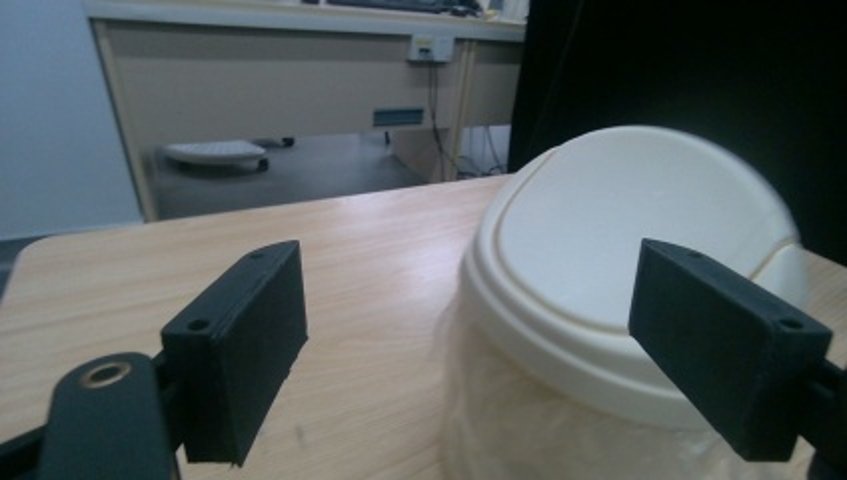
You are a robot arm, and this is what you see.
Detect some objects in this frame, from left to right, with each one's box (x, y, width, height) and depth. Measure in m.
- beige office desk: [0, 178, 847, 302]; 0.295 m
- beige office desk: [86, 0, 437, 220]; 1.234 m
- white chair base: [162, 140, 106, 32]; 1.851 m
- white power socket box: [408, 34, 47, 28]; 1.524 m
- white plastic trash can: [441, 126, 366, 354]; 0.152 m
- black curtain: [509, 0, 338, 264]; 1.116 m

